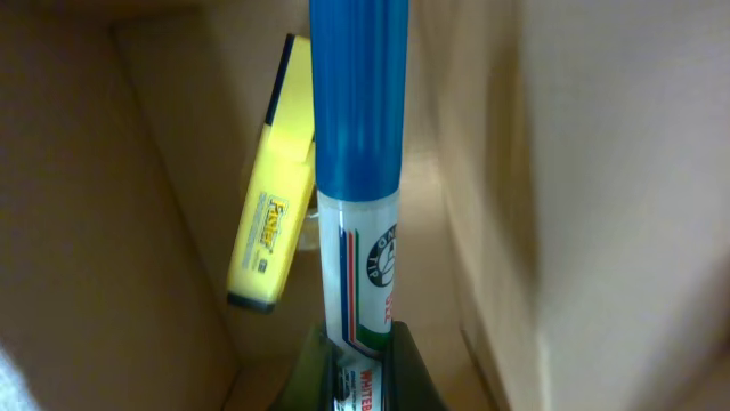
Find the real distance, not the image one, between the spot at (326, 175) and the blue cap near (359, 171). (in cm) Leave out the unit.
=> 0.6
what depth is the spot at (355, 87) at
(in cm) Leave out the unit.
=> 5.9
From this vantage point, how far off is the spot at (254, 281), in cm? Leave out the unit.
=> 15.9
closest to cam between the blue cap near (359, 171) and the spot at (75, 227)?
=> blue cap near (359, 171)
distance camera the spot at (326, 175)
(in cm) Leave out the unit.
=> 6.6
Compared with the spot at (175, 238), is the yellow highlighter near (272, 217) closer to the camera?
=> yes
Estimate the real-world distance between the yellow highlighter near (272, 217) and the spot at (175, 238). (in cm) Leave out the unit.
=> 5.9
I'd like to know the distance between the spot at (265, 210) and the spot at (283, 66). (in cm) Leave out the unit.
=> 5.5
